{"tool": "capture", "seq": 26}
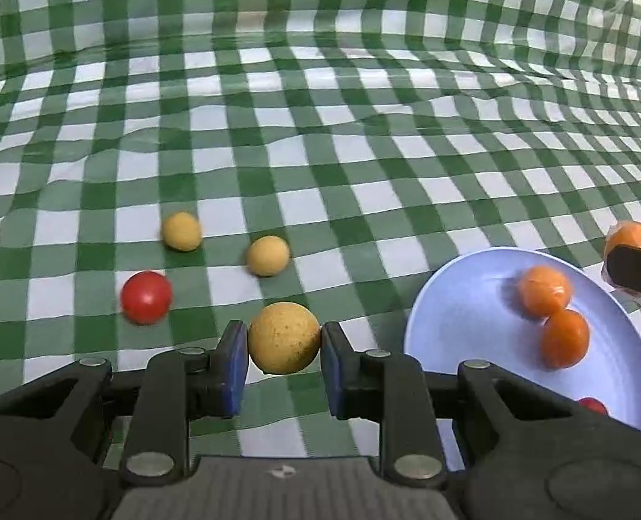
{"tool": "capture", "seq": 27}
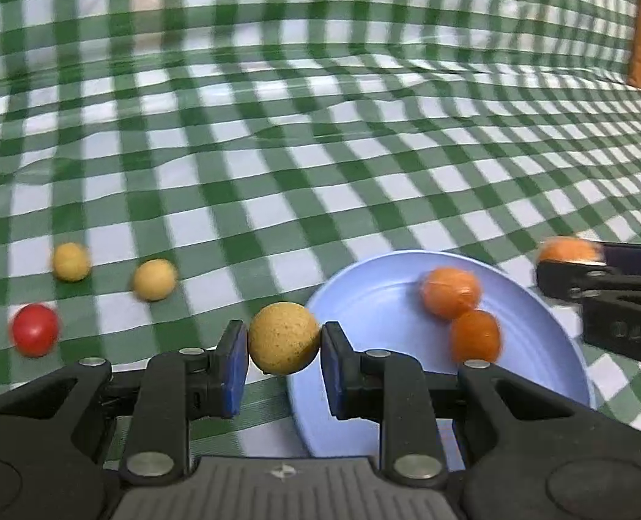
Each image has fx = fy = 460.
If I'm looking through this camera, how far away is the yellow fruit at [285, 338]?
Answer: 14.5 cm
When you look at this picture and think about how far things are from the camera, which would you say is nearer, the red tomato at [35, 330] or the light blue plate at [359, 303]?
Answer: the red tomato
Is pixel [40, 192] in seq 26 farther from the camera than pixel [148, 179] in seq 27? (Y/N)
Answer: N
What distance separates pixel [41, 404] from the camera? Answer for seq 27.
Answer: 7.5 cm
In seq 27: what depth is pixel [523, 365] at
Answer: 29.1 cm
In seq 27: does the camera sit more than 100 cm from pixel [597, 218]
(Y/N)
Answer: N
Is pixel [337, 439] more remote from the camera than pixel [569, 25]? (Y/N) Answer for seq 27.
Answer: N
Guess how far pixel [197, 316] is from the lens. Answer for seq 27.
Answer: 28.2 cm
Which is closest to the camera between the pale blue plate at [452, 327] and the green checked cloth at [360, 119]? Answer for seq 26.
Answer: the pale blue plate
